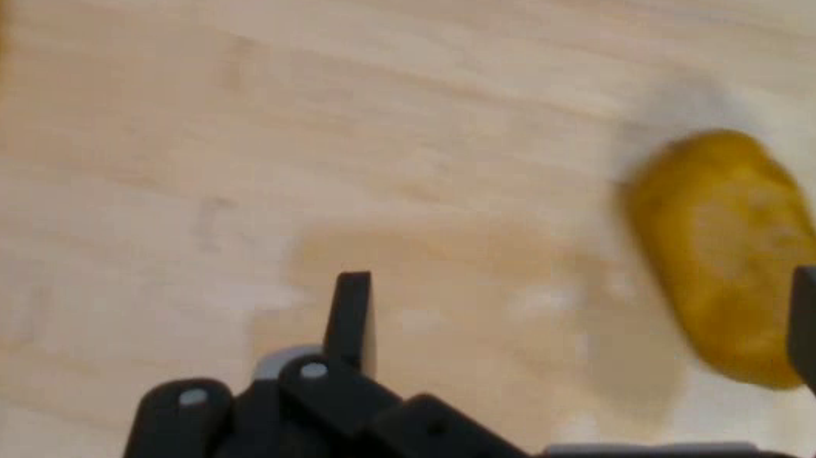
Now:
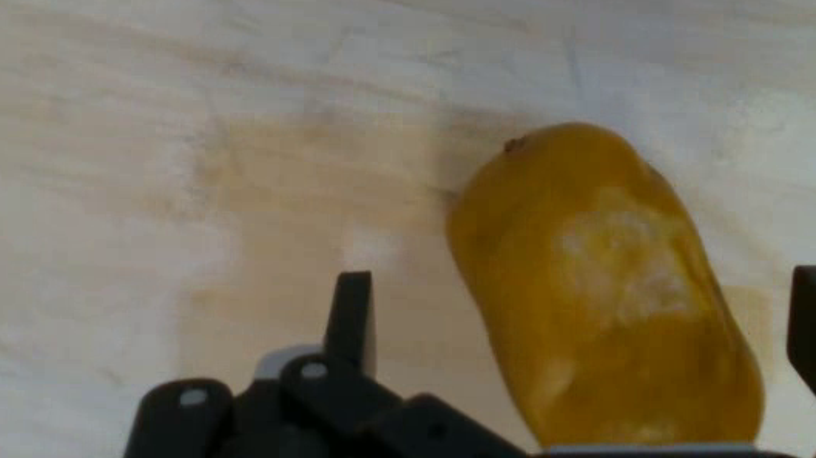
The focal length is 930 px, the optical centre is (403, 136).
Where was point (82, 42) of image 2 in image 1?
[364, 78]
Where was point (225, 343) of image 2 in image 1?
[460, 289]
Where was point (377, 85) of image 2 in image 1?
[570, 109]
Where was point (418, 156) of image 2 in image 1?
[601, 160]
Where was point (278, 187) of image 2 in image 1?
[499, 180]
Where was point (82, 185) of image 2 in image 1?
[362, 176]
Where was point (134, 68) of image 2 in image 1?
[399, 96]
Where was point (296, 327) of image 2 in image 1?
[511, 280]
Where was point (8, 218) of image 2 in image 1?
[312, 197]
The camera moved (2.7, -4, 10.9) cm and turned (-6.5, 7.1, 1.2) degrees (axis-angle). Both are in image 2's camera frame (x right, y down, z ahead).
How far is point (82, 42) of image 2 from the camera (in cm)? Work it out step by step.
In image 1: (364, 78)
Lens distortion: small
Corrected for the turn = (364, 78) rotated by (6.5, -7.1, -1.2) degrees = (244, -29)
Shift in x = 244 - 82 = 162 px
Pixels from centre = 244 - 403 = -159 px
Depth = (focal length * move right - pixels from centre * move ahead) / shift = (930 * 2.7 - (-159) * 10.9) / 162 = (2511 - (-1733.1)) / 162 = 4244.1 / 162 = 26.2 cm
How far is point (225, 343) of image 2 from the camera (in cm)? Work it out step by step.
In image 1: (460, 289)
Lens distortion: small
Corrected for the turn = (460, 289) rotated by (6.5, -7.1, -1.2) degrees = (347, 182)
Shift in y = 182 - 343 = -161 px
Pixels from centre = 182 - 136 = 46 px
Depth = (focal length * move down - pixels from centre * move ahead) / shift = (930 * (-4) - 46 * 10.9) / (-161) = (-3720 - 501.4) / (-161) = -4221.4 / (-161) = 26.2 cm
